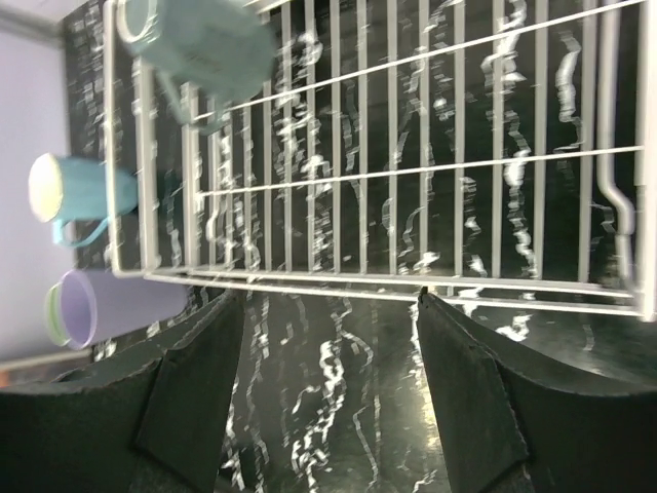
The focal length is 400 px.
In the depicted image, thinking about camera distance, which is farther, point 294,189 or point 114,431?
point 294,189

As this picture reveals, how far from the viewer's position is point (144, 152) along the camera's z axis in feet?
1.28

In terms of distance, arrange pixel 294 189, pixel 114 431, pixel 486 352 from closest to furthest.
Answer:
pixel 114 431 < pixel 486 352 < pixel 294 189

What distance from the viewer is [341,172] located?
0.39 meters

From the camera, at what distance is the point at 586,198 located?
0.28 meters

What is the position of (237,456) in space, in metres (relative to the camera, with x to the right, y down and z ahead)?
(-0.119, 0.258, 0.500)

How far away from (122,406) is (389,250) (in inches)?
12.55

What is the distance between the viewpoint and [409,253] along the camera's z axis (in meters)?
0.36

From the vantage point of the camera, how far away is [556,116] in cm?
29.1

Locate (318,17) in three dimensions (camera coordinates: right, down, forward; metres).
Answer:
(-0.014, -0.233, 0.399)

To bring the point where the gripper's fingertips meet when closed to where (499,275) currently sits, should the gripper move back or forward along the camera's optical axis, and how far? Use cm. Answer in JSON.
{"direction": "forward", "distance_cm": 17.0}

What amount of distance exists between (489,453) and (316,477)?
1.344 ft

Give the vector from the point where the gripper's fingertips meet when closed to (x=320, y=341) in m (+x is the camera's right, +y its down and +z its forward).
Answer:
(-0.010, 0.075, 0.270)

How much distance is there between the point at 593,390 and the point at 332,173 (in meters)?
0.35

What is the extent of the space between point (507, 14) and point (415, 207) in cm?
16.4

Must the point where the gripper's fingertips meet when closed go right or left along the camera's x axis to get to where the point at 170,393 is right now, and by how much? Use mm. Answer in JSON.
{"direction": "left", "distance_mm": 32}

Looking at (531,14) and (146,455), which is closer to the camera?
(146,455)

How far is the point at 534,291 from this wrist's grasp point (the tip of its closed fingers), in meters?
0.22

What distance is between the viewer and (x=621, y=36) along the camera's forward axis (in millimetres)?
267

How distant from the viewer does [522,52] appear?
0.30 m

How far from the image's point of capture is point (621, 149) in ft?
0.87

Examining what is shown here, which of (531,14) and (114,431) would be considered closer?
(114,431)

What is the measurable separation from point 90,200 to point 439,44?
1.501 feet

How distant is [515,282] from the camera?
0.30 m

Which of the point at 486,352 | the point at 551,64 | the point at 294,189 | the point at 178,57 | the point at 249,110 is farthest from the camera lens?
the point at 249,110

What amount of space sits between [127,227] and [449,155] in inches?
19.34

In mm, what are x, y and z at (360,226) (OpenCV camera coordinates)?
(27, -23, 386)
